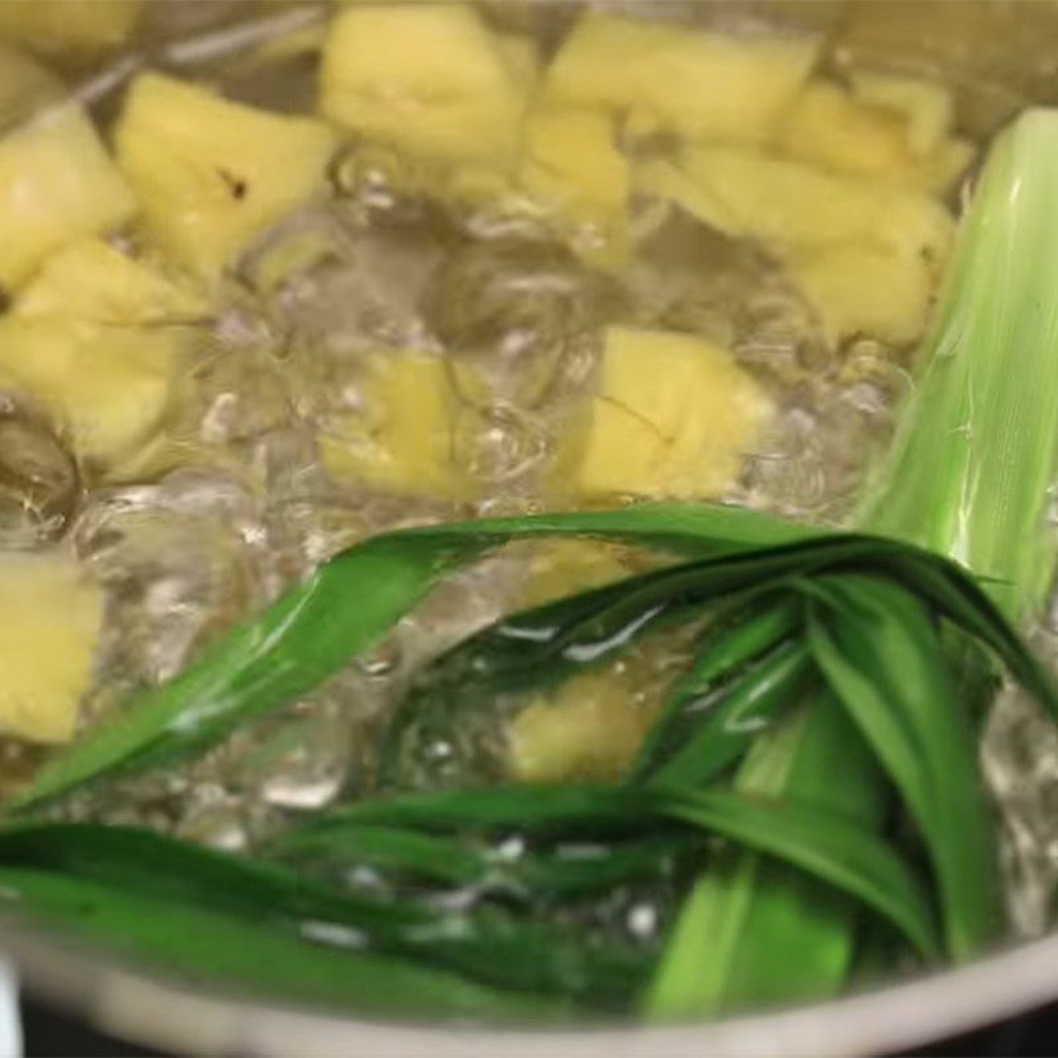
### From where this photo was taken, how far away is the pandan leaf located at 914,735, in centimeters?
38.6 cm

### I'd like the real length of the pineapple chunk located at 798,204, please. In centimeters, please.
5.0 cm

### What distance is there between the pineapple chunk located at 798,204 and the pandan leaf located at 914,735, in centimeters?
15.2 cm

